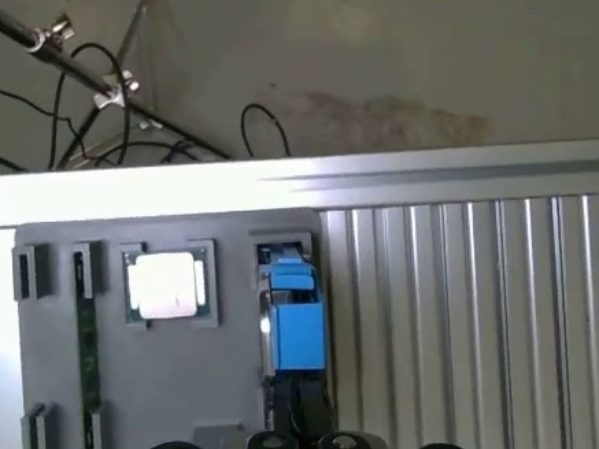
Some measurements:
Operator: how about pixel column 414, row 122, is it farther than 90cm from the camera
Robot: yes
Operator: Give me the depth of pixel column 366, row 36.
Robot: 121.7cm
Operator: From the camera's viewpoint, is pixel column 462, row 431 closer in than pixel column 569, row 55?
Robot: yes
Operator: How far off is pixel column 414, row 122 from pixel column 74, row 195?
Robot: 98.8cm
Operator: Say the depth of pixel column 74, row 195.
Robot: 35.7cm
